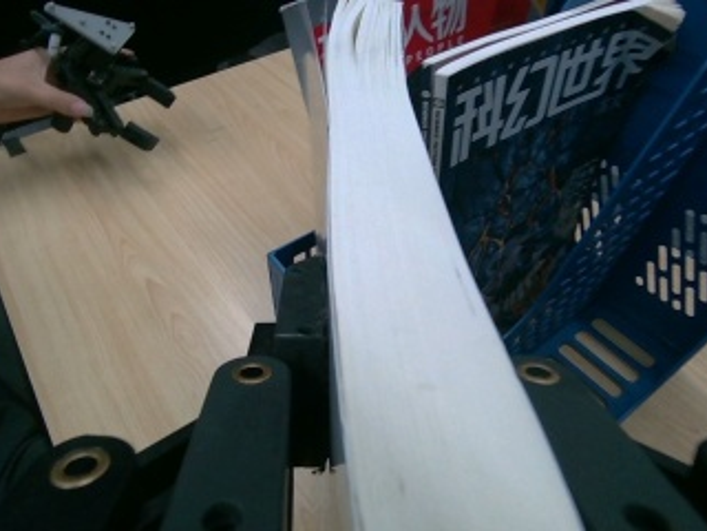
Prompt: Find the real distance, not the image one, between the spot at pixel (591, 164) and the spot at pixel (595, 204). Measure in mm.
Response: Around 57 mm.

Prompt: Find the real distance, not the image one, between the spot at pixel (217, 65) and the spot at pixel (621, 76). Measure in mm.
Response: Around 1862 mm.

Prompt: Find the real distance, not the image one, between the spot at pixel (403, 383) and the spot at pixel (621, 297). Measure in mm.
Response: Around 436 mm.

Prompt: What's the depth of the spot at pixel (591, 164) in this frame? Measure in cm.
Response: Depth: 37.6 cm.

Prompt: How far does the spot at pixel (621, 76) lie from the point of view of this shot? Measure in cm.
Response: Close to 32.4 cm.

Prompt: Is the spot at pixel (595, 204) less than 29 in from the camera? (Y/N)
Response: Y

